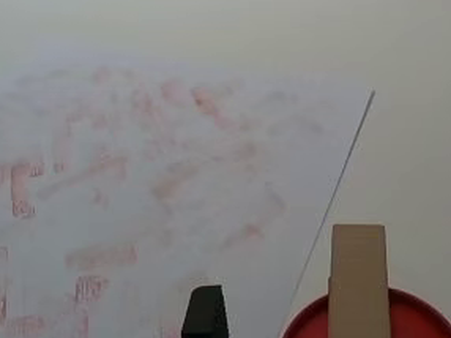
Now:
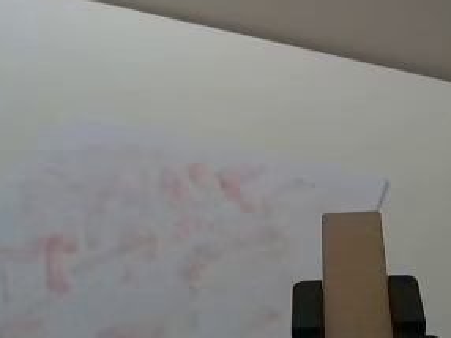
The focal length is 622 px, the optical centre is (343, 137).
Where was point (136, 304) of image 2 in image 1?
[106, 225]
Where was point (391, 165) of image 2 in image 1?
[378, 76]
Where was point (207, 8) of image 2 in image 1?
out of view
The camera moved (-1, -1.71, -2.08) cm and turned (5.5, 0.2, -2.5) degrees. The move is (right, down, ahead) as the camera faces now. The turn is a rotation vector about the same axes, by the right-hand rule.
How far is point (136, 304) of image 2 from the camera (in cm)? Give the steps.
Same point in image 1: (106, 225)
Lens distortion: small
Without the rotation = (106, 225) rotated by (-5.5, -0.2, 2.5) degrees = (94, 276)
Parallax in x = 94 - 136 = -42 px
Pixels from centre = 94 - 343 = -249 px
Depth = (focal length * move right - pixels from centre * move ahead) / parallax = (622 * (-1) - (-249) * (-2.08)) / (-42) = (-622 - 517.92) / (-42) = -1139.92 / (-42) = 27.1 cm
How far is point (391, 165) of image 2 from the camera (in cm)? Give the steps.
Same point in image 1: (378, 76)
Lens distortion: small
Without the rotation = (378, 76) rotated by (-5.5, -0.2, 2.5) degrees = (377, 137)
Parallax in y = 137 - 165 = -28 px
Pixels from centre = 137 - 137 = 0 px
Depth = (focal length * move down - pixels from centre * move ahead) / parallax = (622 * (-1.71) - 0 * (-2.08)) / (-28) = (-1063.62 - 0) / (-28) = -1063.62 / (-28) = 38.0 cm
